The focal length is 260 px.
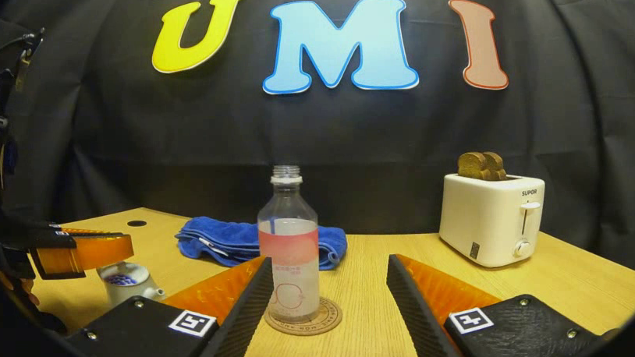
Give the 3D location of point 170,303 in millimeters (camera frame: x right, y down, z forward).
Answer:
(-64, 64, 83)

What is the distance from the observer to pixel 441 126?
0.496 meters

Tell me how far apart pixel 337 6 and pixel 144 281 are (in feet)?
2.433

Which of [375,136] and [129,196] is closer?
[375,136]

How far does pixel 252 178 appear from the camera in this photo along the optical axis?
596 mm

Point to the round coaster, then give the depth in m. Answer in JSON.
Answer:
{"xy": [321, 322], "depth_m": 0.237}

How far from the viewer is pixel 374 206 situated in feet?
1.787

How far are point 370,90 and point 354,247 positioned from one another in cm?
38.3

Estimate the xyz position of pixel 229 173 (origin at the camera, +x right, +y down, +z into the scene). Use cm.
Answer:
(-22.2, -1.1, 60.8)

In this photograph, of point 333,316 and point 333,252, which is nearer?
point 333,316

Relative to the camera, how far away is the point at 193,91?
0.602m

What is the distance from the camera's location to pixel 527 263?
0.943 ft

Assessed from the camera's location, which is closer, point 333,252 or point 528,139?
point 333,252

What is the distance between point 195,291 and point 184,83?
0.710 m

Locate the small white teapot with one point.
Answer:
(129, 281)

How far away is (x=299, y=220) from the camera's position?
0.218 metres

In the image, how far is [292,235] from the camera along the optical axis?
214 mm

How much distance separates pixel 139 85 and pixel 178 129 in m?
0.299

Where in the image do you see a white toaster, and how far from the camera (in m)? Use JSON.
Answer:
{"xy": [492, 217], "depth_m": 0.304}

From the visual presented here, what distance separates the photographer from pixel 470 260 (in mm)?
354
